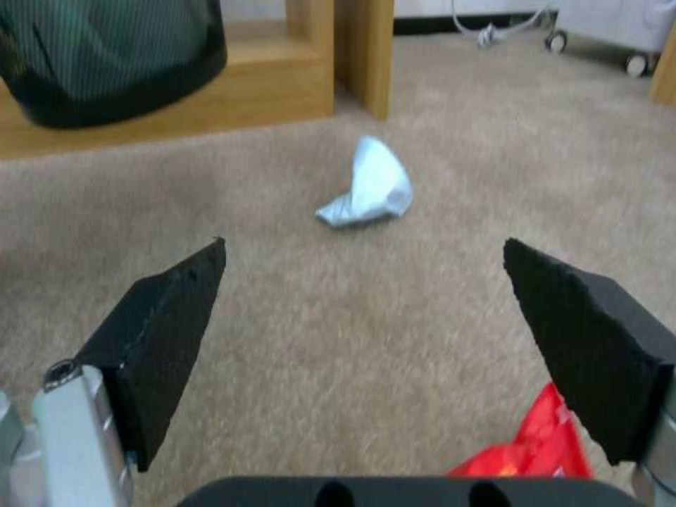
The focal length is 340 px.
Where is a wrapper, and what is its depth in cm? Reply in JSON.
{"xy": [542, 444], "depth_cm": 20.0}
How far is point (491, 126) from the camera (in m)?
0.68
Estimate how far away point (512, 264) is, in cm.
12.2
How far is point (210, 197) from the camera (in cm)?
48.1
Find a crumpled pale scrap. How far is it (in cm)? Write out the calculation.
Location: (370, 186)
Endpoints: (351, 180), (405, 212)
Size in pixels = √((405 - 351)² + (212 - 180)²) = 63 px
Physical size ≈ 8.0 cm
Depth = focal length · physical size / size in pixels = 340 · 8.0 / 63 = 43.2 cm
